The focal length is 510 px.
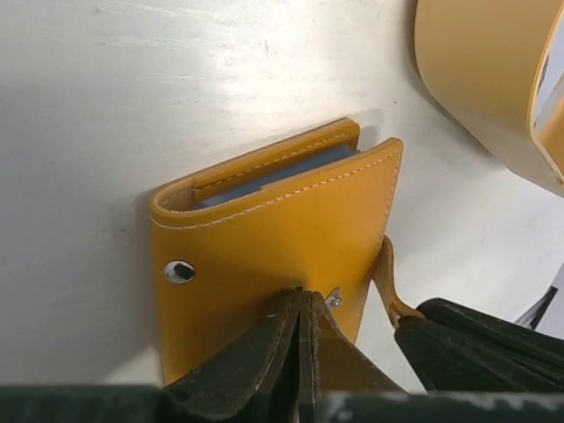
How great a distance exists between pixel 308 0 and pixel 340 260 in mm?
75

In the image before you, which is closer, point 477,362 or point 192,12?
point 192,12

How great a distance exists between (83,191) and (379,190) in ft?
0.286

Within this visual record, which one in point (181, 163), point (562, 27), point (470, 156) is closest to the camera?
point (181, 163)

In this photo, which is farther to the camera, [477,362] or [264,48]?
[477,362]

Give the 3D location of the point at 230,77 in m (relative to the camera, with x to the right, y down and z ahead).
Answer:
(-0.011, -0.029, 0.113)

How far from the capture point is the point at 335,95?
142 mm

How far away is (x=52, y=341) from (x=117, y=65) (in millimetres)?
62

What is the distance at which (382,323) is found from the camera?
10.56 inches

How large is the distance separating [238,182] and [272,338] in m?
0.044

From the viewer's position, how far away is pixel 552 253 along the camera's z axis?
544 mm

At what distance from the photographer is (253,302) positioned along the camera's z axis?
5.54 inches

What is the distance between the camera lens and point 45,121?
0.091 m

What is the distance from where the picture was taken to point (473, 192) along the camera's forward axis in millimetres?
259

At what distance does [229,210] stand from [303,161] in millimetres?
33

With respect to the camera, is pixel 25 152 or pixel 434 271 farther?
pixel 434 271

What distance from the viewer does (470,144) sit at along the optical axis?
0.225 metres

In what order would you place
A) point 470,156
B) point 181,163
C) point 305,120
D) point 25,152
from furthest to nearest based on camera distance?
point 470,156
point 305,120
point 181,163
point 25,152

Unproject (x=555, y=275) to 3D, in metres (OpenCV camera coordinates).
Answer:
(0.365, 0.086, 0.648)

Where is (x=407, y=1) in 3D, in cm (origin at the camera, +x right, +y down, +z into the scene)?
(3.5, -5.8, 14.3)

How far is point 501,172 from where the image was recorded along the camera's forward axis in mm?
276

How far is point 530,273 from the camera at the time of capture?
1.642ft
